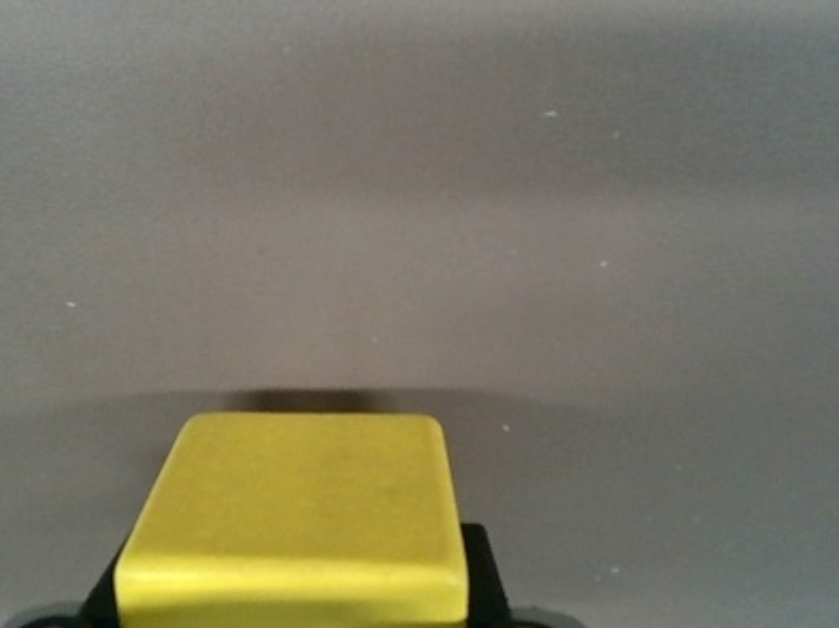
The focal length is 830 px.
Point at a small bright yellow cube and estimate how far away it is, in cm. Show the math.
Location: (290, 575)
Edges: (118, 595), (465, 595)
Size in the image = 465 - 118 = 347 px
True size ~ 5.0 cm
Distance from the camera = focal length * true size / size in the image = 830 * 5.0 / 347 = 12.0 cm
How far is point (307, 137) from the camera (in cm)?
16.0
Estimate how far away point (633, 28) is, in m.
0.153
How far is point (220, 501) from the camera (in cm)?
13.3
